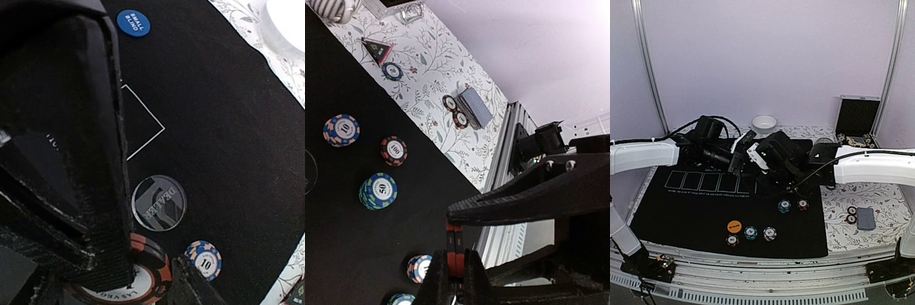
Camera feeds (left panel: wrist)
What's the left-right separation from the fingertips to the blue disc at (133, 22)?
right 0.030 m
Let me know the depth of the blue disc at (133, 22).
0.378 m
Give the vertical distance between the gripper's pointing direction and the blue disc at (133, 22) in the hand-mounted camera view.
up 0.054 m
